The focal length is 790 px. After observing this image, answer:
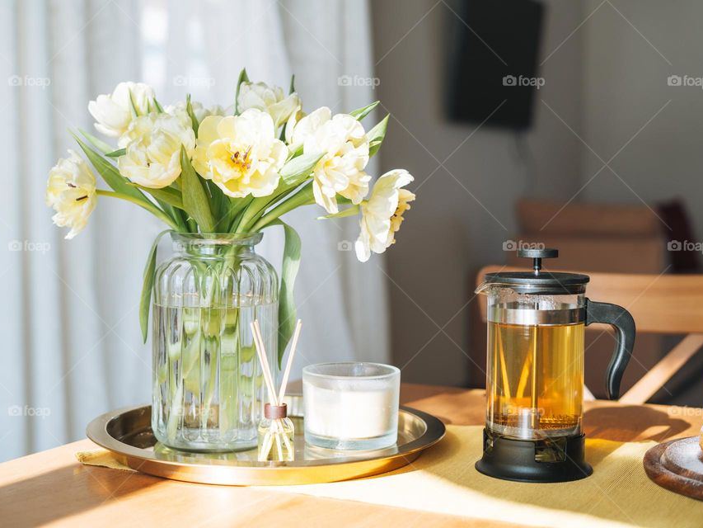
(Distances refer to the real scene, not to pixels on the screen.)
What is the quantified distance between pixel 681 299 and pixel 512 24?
1264 millimetres

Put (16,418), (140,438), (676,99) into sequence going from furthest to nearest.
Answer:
(676,99), (16,418), (140,438)

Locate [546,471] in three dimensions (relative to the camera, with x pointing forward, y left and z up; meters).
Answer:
(0.80, -0.20, -0.21)

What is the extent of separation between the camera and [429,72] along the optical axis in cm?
258

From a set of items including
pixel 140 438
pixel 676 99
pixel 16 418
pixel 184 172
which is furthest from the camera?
pixel 676 99

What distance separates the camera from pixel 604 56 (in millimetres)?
2338

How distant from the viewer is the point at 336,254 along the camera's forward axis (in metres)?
2.47

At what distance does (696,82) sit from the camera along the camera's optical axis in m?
2.22

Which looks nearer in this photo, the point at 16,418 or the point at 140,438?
the point at 140,438

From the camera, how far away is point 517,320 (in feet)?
2.68

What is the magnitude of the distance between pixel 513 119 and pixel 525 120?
0.04m

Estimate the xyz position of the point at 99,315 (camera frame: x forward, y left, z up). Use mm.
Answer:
(1686, 538, -110)

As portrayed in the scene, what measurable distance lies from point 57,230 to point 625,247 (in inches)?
61.9

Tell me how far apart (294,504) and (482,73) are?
2.02 meters

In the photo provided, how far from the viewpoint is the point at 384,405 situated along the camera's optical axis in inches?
34.2

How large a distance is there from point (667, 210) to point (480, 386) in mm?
805

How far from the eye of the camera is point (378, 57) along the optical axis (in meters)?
2.63

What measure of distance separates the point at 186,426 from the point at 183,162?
29 cm

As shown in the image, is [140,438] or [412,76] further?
[412,76]

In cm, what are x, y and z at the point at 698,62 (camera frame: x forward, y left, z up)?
(222, -97, 56)

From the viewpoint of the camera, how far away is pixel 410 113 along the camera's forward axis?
2598 mm

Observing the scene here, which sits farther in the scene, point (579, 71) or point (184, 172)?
point (579, 71)

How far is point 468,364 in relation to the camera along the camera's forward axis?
263cm
